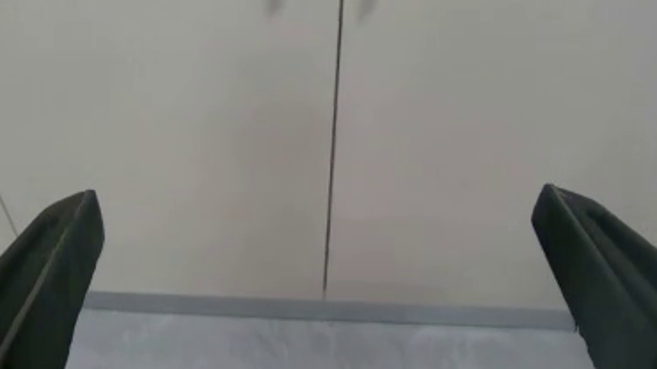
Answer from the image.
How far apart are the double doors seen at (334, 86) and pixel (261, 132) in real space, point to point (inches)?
3.6
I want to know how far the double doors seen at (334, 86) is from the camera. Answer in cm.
58.4
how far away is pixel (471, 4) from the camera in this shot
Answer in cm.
53.5
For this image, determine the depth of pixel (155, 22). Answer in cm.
53.6
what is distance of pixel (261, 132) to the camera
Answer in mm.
613
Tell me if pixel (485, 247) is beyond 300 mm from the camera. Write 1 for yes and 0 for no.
1
